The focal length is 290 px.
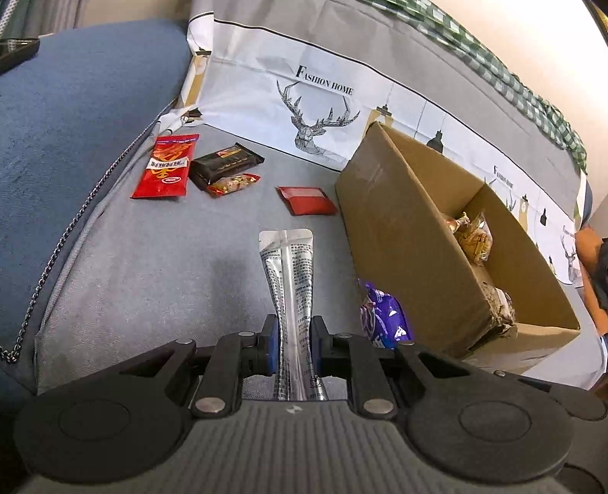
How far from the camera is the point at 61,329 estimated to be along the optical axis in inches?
5.41

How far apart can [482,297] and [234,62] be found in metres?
0.584

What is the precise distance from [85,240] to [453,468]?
0.277m

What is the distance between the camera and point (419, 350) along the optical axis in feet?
0.281

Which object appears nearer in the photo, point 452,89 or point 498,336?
point 498,336

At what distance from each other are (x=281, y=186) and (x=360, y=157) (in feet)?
0.408

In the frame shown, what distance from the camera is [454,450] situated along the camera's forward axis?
1.63 inches

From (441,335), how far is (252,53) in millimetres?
588

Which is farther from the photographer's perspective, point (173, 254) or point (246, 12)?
point (246, 12)

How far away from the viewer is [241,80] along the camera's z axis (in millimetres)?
506

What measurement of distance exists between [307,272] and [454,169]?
413 mm

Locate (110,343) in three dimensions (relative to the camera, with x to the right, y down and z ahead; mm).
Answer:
(-135, 67, 158)

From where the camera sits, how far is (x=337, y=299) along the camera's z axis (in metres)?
0.294

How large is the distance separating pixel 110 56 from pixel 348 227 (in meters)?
0.356

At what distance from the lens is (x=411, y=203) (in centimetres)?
26.5

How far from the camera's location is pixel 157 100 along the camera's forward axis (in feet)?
1.045

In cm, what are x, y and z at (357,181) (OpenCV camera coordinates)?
(7.5, -9.2, 38.9)

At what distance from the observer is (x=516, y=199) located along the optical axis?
73.7 centimetres

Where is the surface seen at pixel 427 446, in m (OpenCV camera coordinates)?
(0.026, 0.041, 0.044)

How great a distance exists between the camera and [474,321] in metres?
0.169

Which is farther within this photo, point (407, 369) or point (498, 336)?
point (498, 336)

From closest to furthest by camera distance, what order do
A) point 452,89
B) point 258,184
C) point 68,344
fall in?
point 68,344 → point 258,184 → point 452,89

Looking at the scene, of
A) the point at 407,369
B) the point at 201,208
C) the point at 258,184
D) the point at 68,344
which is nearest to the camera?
the point at 407,369
